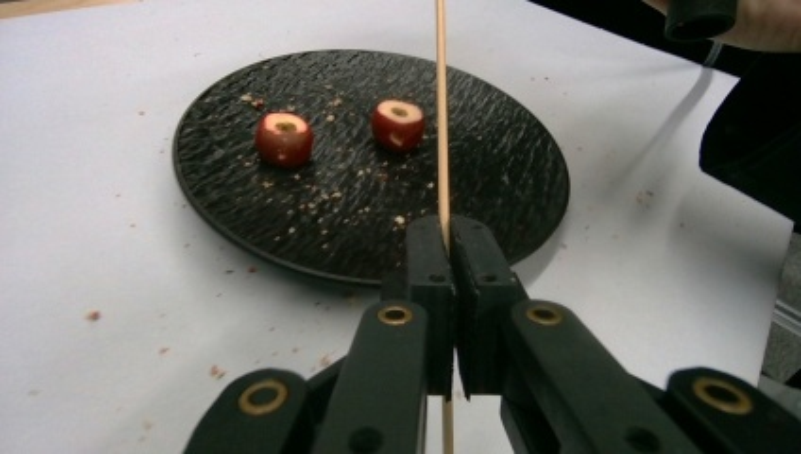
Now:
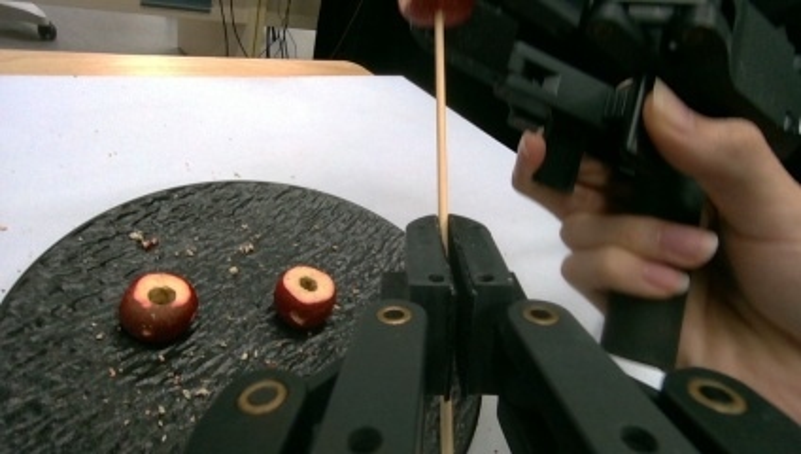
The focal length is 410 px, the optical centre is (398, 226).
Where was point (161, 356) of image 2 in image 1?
[297, 176]
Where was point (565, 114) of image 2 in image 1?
out of view
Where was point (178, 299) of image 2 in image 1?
[299, 129]
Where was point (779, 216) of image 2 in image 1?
out of view
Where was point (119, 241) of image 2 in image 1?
[234, 103]
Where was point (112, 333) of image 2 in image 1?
[255, 163]
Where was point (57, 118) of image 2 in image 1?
[142, 33]
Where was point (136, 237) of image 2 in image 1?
[247, 99]
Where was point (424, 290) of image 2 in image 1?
on the gripper
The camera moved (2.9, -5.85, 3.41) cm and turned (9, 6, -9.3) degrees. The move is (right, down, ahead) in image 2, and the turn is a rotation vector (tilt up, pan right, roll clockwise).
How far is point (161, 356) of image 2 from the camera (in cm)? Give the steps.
Match in image 1: (297, 176)
Lens distortion: small
Without the rotation = (297, 176) rotated by (-9, -6, 9.3) degrees = (256, 220)
Shift in y = 220 - 356 = -136 px
Pixels from centre = 220 - 226 = -6 px
Depth = (focal length * move down - pixels from centre * move ahead) / shift = (410 * (-5.85) - (-6) * 3.41) / (-136) = (-2398.5 - (-20.46)) / (-136) = -2378.04 / (-136) = 17.5 cm
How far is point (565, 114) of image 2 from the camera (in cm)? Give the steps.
Match in image 1: out of view, so can't triangulate
Estimated depth ~ 16.0 cm
